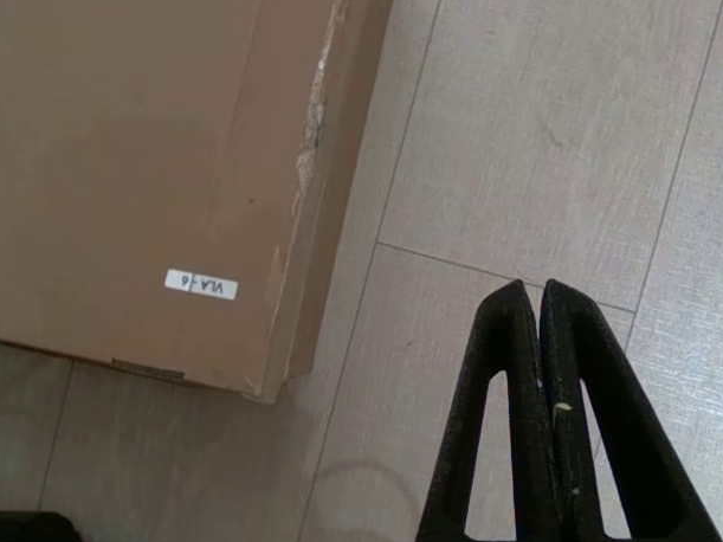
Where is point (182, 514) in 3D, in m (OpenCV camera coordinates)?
(-0.137, 0.190, 0.604)

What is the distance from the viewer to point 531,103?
0.576 m

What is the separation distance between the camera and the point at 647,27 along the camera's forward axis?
0.565m

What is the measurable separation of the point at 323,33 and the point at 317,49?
1.0 cm

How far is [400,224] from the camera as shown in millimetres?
585

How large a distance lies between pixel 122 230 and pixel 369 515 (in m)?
0.273

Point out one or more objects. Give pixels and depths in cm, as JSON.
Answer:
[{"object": "shoebox", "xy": [33, 128], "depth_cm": 50.6}]

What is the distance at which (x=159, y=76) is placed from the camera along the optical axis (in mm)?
504

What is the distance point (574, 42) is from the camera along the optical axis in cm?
57.3

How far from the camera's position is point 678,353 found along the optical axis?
542 mm

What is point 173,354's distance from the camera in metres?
0.471

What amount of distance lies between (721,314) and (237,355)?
0.350m

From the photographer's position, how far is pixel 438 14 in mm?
592

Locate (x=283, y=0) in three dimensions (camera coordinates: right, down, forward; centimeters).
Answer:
(-4.6, -16.8, 50.1)

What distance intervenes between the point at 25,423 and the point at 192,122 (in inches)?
12.20
